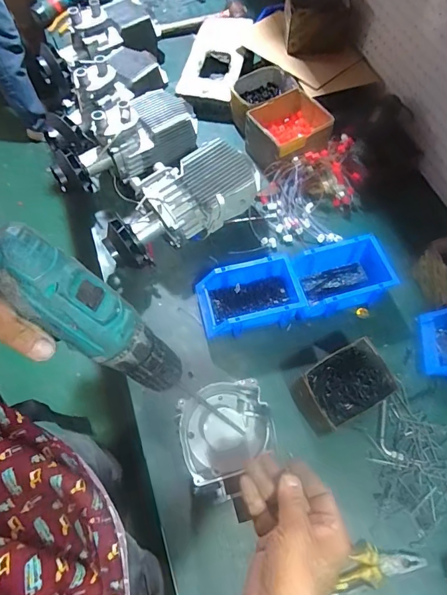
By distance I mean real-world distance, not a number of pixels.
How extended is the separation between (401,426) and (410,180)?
1.664ft

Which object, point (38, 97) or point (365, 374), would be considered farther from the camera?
point (38, 97)

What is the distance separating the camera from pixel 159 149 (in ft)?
2.94

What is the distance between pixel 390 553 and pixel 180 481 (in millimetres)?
336

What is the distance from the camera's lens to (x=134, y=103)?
34.13 inches

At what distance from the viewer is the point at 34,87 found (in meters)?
1.72

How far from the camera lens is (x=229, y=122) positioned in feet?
3.39

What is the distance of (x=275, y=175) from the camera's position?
891mm

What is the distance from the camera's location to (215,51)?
1085 mm

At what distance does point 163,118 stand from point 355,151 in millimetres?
416

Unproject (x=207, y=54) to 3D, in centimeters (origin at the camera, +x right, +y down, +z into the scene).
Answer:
(-4.3, -65.1, 108.3)

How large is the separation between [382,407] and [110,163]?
72.6 centimetres

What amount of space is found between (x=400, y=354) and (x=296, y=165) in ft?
1.44

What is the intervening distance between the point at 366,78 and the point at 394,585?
1016 millimetres

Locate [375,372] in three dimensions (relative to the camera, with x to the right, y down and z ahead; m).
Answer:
(0.246, 0.121, 0.655)

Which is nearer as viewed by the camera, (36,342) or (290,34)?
(36,342)

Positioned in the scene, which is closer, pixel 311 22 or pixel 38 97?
pixel 311 22

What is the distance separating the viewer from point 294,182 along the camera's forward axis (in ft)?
2.89

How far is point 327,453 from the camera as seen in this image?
69.5cm

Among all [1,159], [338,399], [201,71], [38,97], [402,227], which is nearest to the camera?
[338,399]

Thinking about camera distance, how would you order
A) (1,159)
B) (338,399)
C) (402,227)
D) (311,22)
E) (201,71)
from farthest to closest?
(1,159)
(201,71)
(311,22)
(402,227)
(338,399)

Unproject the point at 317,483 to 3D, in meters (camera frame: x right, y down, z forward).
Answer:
(0.094, 0.187, 0.407)

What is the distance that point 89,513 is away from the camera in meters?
0.36
